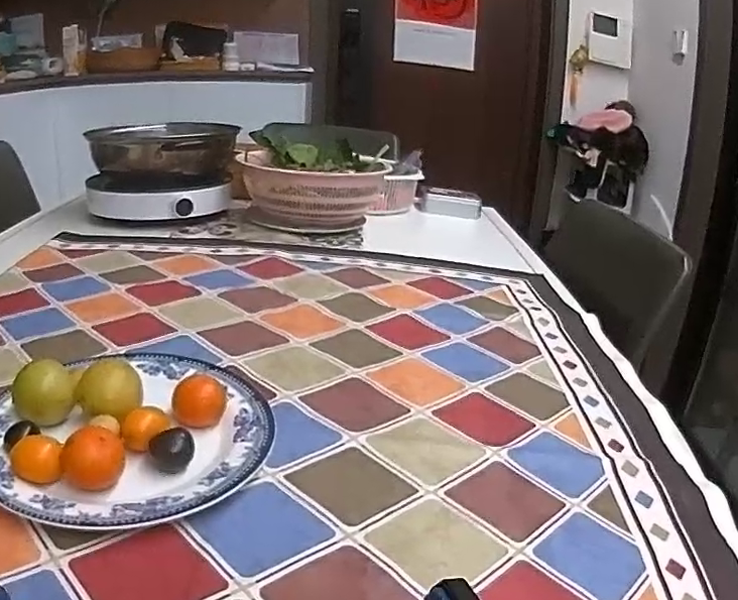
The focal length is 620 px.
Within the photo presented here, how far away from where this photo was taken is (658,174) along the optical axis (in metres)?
2.059

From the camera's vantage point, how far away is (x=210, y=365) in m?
0.502

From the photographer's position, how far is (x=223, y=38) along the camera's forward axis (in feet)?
7.137

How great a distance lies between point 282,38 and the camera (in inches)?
86.81

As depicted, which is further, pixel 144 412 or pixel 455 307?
pixel 455 307

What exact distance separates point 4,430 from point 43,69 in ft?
6.928

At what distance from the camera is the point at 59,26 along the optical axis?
83.48 inches

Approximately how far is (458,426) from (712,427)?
1.732 meters

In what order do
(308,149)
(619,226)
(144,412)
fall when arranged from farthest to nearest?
(308,149)
(619,226)
(144,412)

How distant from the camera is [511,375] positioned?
59.2 centimetres

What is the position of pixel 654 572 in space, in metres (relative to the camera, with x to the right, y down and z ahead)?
(0.200, 0.165, 0.355)

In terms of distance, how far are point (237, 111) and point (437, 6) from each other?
995 mm

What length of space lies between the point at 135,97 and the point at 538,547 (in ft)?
6.797

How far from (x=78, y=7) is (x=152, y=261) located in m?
1.924

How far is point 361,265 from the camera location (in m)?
0.856

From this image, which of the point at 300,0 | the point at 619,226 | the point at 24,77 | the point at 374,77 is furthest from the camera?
the point at 374,77

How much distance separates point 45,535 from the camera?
30.8 centimetres

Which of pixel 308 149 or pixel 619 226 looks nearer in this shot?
pixel 619 226

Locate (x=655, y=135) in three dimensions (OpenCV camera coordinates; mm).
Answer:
(1079, -632, 2081)

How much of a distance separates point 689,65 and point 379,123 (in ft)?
4.210

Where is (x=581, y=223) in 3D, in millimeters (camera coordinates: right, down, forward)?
(366, -139, 1020)

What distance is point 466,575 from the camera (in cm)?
33.4

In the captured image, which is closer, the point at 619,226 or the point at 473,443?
the point at 473,443
